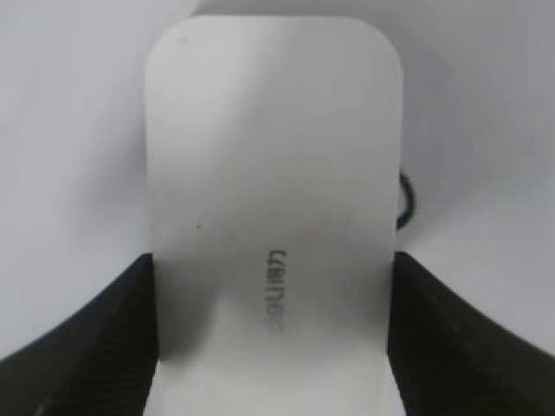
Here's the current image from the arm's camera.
Given the spot at pixel x=106, y=328 and the spot at pixel x=214, y=176, the farther one from the lens is the spot at pixel x=214, y=176.
Measured point to point, the spot at pixel x=311, y=67 and the spot at pixel x=322, y=278 are 5.0 cm apart.
The spot at pixel x=311, y=67 appears at a camera distance of 9.8 cm.
The offset in depth of the spot at pixel x=143, y=26 relative to the spot at pixel x=304, y=280 is 3.2 cm.
Along the camera's viewing axis, the spot at pixel x=119, y=241 is 16.0 cm out.
The camera is separated from the spot at pixel x=322, y=278 by 10.8 cm.
A string stretched from the spot at pixel x=106, y=328 to the spot at pixel x=119, y=241 would measure 8.3 cm.
The distance separating the spot at pixel x=143, y=26 and the spot at pixel x=214, y=176 is roughly 6.9 cm.
